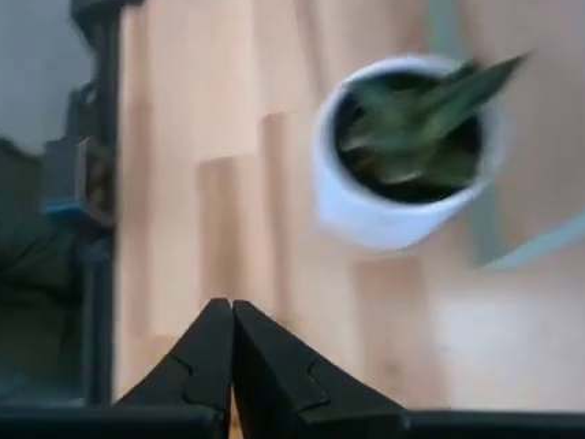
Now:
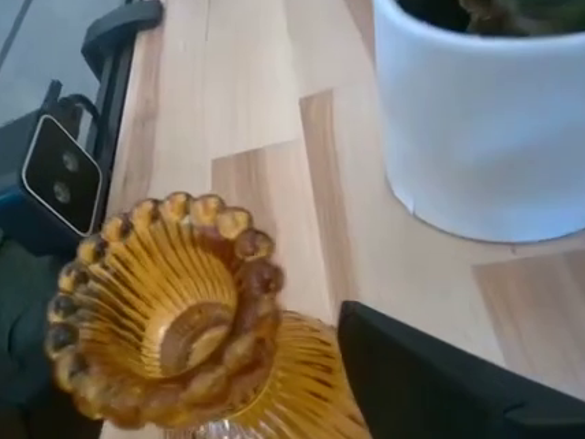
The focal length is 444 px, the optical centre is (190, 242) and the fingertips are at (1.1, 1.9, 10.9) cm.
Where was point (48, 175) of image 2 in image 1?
[90, 186]
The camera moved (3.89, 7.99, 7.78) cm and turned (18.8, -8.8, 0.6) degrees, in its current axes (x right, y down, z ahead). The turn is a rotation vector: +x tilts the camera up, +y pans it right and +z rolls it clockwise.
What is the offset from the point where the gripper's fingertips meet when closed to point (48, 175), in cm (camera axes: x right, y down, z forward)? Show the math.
Same point in image 1: (90, 186)
Lens distortion: small
Corrected for the turn = (90, 186) rotated by (-18.8, 8.8, -0.6) degrees = (160, 334)
Shift in y = 334 - 175 = 159 px
Pixels from centre = 334 - 242 = 92 px
Depth = (focal length * move down - pixels from centre * move ahead) / shift = (444 * 7.99 - 92 * 7.78) / 159 = (3547.56 - 715.76) / 159 = 2831.8 / 159 = 17.8 cm
Right of the camera = (x - centre x) * depth / focal length = (48 - 190) * 17.8 / 444 = -5.7 cm
Down from the camera = (y - centre y) * depth / focal length = (175 - 242) * 17.8 / 444 = -2.7 cm
Offset = (right, down, depth) - fingertips = (-5.7, -2.7, 17.8) - (1.1, 1.9, 10.9) = (-6.8, -4.6, 6.9) cm
Between the fingers? no
